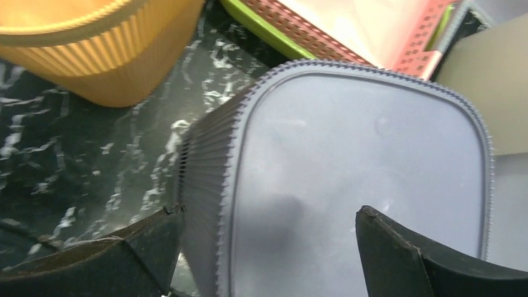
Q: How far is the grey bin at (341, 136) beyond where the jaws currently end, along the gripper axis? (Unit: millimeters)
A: 59 mm.
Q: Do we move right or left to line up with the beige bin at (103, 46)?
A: Left.
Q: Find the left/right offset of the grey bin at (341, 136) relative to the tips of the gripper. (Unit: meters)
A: Right: 0.044 m.
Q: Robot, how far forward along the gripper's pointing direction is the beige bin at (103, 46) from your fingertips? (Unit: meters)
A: 0.095 m.
